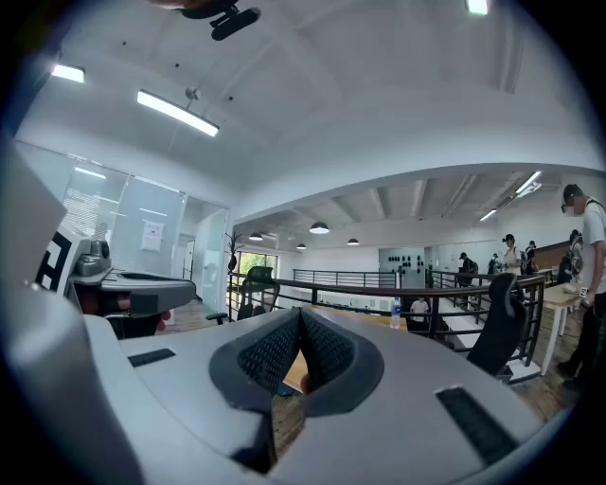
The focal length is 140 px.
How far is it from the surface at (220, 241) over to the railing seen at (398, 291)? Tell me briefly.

Around 3.22 m, point to point.

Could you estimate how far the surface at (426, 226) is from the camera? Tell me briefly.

The camera is 4.95 m from the surface at (426, 226).

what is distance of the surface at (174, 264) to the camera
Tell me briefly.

Approximately 1.94 m.

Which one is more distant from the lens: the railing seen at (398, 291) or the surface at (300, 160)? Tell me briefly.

The surface at (300, 160) is more distant.

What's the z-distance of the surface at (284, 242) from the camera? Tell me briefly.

Somewhere near 7.14 m.

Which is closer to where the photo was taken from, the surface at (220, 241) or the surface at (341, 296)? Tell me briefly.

That would be the surface at (220, 241).

